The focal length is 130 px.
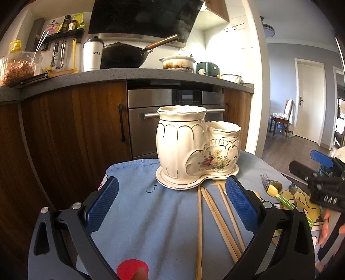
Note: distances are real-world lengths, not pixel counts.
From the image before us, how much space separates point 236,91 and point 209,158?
83.6 cm

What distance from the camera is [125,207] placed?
0.626 ft

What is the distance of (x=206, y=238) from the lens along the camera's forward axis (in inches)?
5.56

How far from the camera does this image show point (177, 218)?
0.591ft

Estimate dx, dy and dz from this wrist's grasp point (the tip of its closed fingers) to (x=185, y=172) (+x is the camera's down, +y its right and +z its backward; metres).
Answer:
(0.017, 0.025, -0.089)

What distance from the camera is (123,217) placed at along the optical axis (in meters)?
0.170

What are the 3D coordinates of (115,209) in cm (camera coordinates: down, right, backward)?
(11.3, -9.0, -18.4)

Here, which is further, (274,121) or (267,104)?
(274,121)

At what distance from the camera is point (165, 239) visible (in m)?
0.141

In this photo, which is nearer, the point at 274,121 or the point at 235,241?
the point at 235,241

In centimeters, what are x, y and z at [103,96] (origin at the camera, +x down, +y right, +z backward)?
(-16.7, -25.0, -42.9)

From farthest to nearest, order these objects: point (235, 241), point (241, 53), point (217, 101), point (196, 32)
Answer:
point (196, 32)
point (241, 53)
point (217, 101)
point (235, 241)

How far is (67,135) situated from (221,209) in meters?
0.532

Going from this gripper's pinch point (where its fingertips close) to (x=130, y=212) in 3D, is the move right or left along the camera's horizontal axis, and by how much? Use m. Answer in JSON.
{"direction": "left", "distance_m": 0.064}

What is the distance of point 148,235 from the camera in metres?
0.146

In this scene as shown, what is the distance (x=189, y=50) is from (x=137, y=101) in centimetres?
107.5

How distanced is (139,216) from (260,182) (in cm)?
26.5

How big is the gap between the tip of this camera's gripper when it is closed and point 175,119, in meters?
0.095

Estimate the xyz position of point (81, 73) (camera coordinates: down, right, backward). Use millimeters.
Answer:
(-235, -307, -335)

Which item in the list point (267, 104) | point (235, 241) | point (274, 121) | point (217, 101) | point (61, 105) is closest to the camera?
point (235, 241)

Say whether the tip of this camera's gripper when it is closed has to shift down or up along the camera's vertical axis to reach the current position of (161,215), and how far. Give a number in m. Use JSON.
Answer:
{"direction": "down", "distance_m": 0.080}

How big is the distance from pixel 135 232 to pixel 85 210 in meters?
0.121

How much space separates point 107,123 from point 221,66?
1251 millimetres

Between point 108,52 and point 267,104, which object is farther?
point 267,104

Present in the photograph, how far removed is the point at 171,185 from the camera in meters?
0.232

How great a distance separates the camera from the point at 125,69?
0.416m

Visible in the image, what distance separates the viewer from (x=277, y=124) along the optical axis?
2.449 metres
